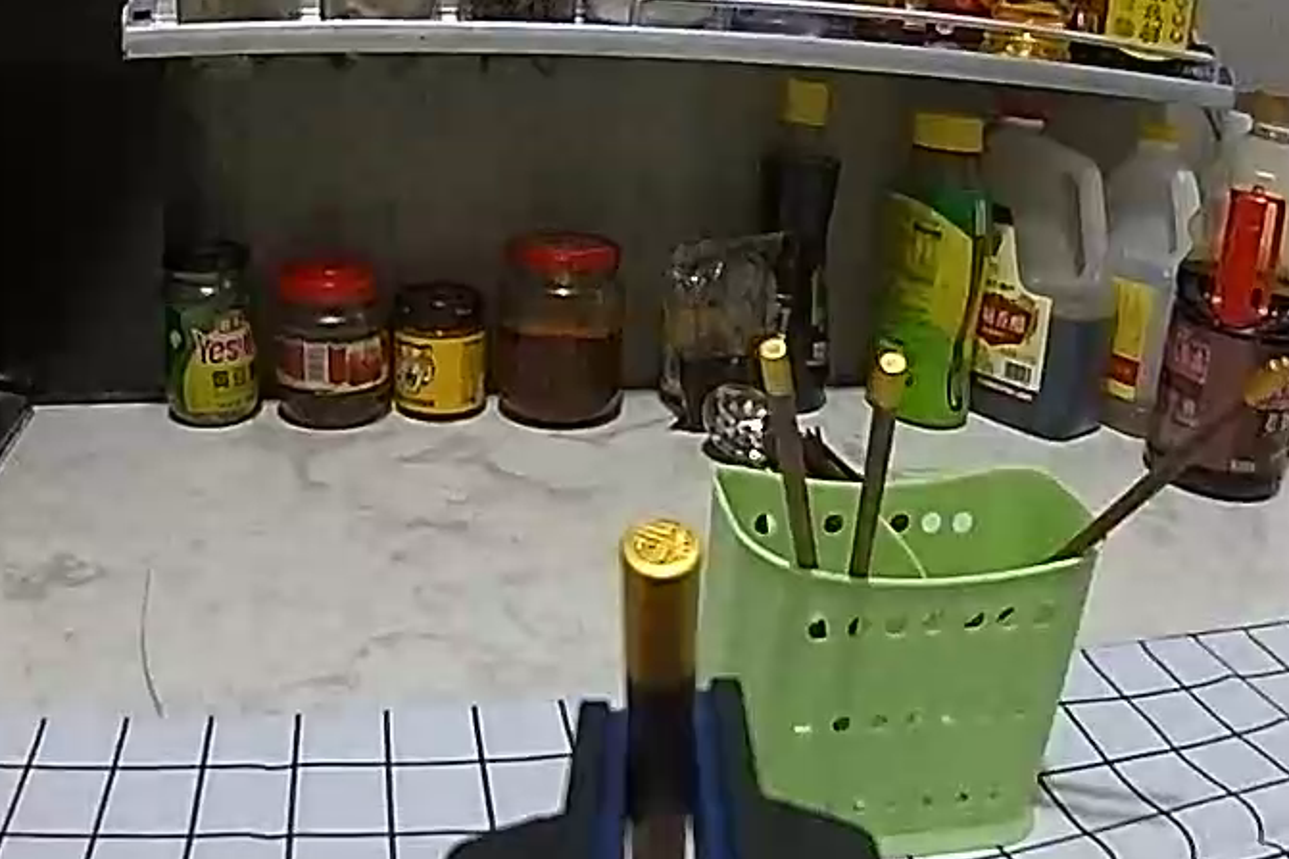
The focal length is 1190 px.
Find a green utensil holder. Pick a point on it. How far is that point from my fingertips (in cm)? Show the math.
Where the fingertips would meet: at (643, 757), depth ≈ 13.1 cm
Green utensil holder: at (899, 702), depth ≈ 41.5 cm
Ahead = object depth − fingertip depth = 41.5 − 13.1 = 28.4 cm
Right of the fingertips ≈ 9.2 cm
Down from the fingertips ≈ 5.7 cm
Total distance = √(ahead² + right² + down²) = √(28.4² + 9.2² + 5.7²) = 30.4 cm
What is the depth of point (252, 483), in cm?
74.1
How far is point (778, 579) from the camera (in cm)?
38.9
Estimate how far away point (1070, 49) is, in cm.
81.1
